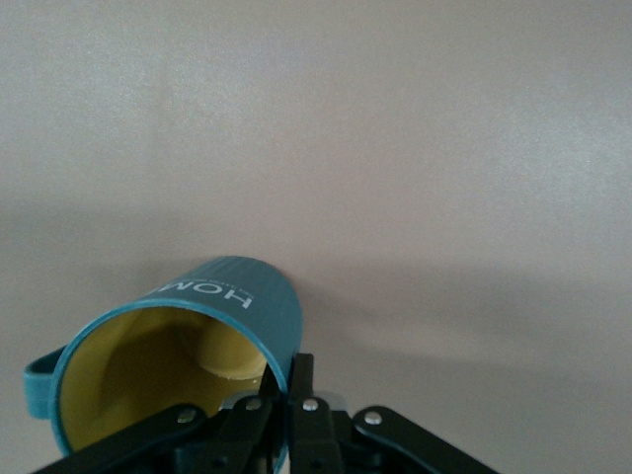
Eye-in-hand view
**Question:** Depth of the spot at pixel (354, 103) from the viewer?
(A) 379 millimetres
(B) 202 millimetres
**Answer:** (B)

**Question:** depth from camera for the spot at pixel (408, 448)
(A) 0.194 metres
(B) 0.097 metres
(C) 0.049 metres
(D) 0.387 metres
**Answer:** (B)

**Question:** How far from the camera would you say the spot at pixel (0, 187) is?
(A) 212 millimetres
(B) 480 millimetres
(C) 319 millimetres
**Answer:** (A)

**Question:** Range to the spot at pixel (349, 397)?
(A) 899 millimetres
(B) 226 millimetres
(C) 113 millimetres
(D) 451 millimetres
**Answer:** (B)

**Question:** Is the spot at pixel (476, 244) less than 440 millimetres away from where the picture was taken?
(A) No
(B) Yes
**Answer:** (B)

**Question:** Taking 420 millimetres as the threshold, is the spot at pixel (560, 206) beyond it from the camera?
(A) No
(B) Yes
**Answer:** (A)

